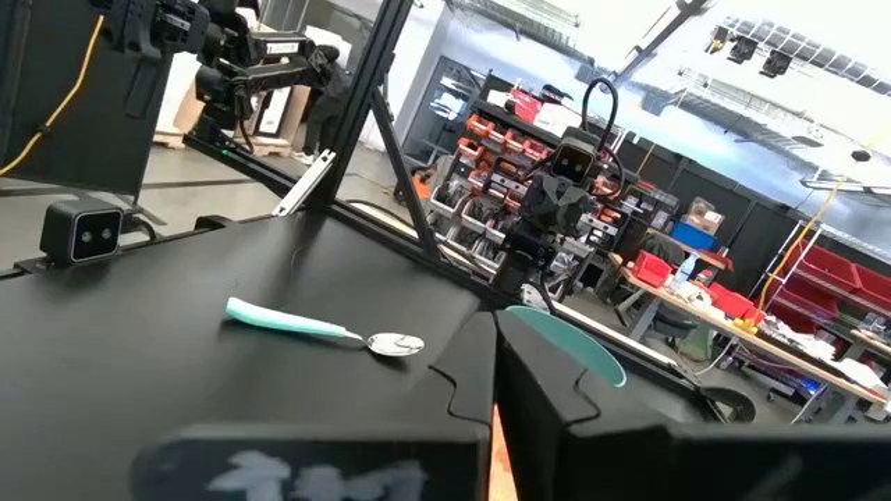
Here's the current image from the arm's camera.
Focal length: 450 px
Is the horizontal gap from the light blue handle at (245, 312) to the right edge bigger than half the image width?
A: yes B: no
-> A
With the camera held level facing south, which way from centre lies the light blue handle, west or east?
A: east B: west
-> A
